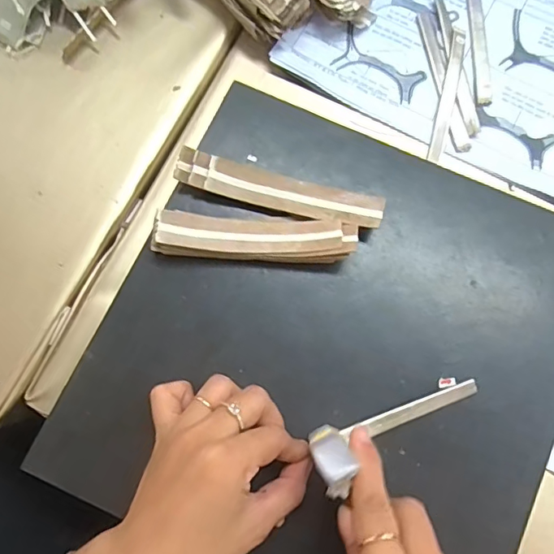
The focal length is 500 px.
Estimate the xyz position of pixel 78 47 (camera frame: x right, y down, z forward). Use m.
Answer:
(-0.155, -0.179, 0.387)

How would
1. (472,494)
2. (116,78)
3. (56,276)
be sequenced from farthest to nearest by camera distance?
(116,78) → (56,276) → (472,494)

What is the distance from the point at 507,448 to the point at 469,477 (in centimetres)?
3.1

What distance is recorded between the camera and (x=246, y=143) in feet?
1.19

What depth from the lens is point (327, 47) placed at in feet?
1.31

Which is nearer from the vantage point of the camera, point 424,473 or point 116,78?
point 424,473

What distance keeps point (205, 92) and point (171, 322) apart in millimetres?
189

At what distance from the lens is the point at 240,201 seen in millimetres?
346

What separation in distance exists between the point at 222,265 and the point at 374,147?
0.458 ft

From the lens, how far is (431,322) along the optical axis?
0.34 metres

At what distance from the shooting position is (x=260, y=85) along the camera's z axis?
1.295 feet

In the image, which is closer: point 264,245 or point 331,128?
point 264,245

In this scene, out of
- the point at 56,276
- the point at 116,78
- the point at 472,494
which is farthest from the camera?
the point at 116,78

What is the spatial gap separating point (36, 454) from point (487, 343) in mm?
302

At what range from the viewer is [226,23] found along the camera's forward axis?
15.84 inches

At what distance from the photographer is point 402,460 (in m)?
0.32

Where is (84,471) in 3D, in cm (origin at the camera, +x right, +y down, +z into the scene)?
(-12.2, 12.3, 31.5)

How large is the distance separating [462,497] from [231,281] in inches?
7.94

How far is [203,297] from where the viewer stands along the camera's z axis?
338 mm

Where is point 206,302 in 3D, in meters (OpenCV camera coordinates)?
(-0.048, 0.017, 0.337)

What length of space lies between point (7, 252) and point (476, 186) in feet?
1.11

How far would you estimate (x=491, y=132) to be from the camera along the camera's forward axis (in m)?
0.38
